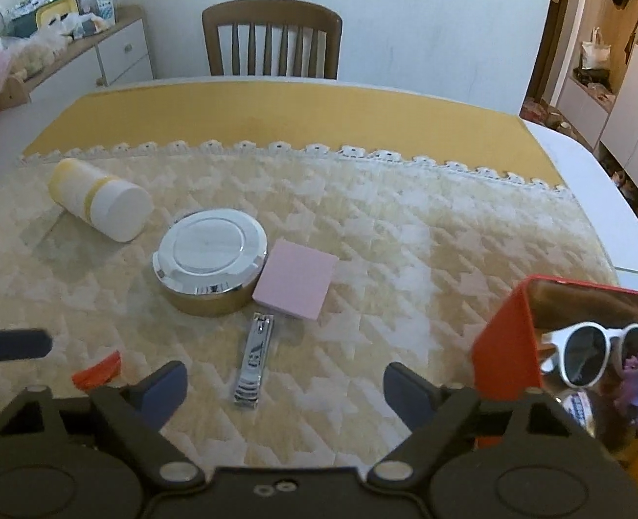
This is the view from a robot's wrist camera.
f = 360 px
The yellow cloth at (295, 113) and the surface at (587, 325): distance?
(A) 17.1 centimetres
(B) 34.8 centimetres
B

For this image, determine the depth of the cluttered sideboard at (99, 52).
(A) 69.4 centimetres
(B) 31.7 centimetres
A

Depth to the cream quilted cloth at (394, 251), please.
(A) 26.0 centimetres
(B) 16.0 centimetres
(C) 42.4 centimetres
A

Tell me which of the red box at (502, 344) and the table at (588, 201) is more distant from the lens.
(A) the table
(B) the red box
A

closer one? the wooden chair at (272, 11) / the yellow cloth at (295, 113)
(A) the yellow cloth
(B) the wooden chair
A

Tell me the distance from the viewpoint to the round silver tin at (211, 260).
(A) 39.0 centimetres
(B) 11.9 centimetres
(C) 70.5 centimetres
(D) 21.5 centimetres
D

